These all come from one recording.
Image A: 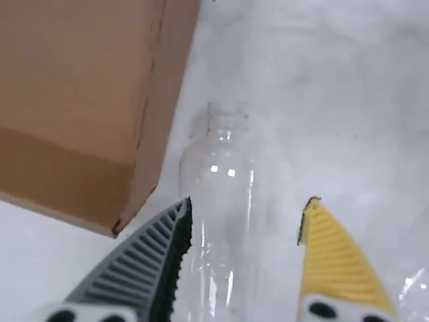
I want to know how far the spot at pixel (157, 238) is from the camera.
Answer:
10.4 cm.
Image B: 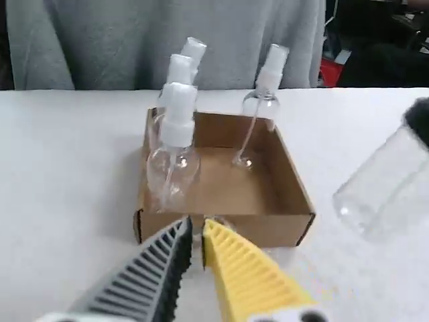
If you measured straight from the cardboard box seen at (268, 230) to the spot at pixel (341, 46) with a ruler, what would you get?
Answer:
About 181.5 cm apart.
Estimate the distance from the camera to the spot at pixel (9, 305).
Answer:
24.0 cm, roughly.
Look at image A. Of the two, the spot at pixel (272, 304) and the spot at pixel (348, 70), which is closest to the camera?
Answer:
The spot at pixel (348, 70) is nearer.
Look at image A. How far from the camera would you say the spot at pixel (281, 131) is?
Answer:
It's about 15.4 cm away.
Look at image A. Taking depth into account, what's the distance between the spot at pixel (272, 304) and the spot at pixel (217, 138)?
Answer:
10.8 cm
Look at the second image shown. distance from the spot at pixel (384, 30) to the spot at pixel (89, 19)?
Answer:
The distance is about 191.7 cm.
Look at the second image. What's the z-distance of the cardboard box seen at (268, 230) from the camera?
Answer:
Close to 28.5 cm.
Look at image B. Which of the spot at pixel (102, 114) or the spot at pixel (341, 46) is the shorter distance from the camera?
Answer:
The spot at pixel (102, 114) sits closer.
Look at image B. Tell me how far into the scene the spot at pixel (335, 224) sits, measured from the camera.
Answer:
33.1 cm from the camera.
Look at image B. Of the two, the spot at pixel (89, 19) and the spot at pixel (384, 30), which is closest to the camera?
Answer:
The spot at pixel (89, 19), it seems.
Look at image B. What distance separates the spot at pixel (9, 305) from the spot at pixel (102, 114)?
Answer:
I get 28.1 cm.
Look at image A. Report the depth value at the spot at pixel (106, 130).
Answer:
It's about 16.2 cm away.
